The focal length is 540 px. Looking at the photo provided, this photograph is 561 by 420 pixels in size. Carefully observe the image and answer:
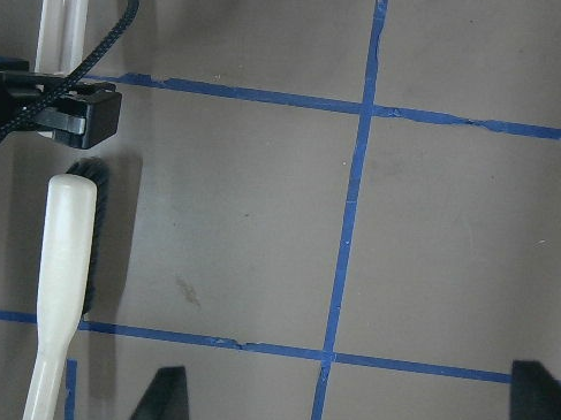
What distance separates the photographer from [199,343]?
1.734 feet

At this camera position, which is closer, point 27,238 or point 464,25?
point 464,25

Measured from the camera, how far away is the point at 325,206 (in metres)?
0.488

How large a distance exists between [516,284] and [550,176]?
0.106 meters

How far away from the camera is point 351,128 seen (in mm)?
470

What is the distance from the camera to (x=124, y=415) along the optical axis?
551 mm

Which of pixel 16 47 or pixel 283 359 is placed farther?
pixel 283 359

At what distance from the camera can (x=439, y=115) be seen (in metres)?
0.463

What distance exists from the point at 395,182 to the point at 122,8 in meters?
0.281

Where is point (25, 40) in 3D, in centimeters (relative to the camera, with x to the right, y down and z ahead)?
(-22.0, -14.7, 46.7)

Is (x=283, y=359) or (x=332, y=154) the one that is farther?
(x=283, y=359)

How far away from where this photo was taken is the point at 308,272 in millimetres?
505

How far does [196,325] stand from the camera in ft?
1.719

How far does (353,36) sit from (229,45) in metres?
0.106

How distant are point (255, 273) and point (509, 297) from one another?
0.791ft

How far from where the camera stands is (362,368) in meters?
0.526

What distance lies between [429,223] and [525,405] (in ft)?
1.188

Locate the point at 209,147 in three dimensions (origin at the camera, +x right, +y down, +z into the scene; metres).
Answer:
(-0.064, -0.056, 0.481)

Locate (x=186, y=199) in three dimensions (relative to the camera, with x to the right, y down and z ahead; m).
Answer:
(-0.086, -0.010, 0.494)

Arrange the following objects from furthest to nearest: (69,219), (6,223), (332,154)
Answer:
(6,223) > (332,154) > (69,219)

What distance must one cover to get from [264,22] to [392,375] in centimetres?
35.3

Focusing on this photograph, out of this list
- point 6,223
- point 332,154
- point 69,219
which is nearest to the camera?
point 69,219

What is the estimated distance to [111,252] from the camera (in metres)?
0.510
